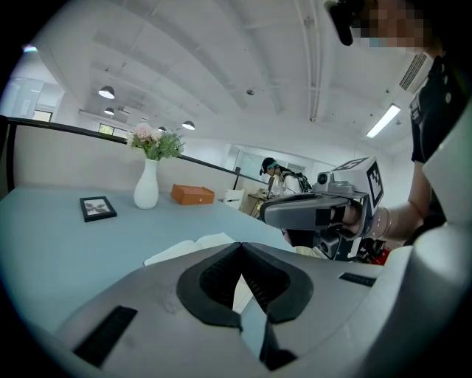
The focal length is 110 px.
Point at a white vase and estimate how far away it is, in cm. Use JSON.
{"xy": [146, 192], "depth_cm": 36.5}
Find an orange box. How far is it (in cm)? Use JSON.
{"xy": [184, 195], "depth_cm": 55.3}
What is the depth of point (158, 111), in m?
3.780
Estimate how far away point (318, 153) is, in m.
2.767
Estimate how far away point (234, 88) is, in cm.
276.8
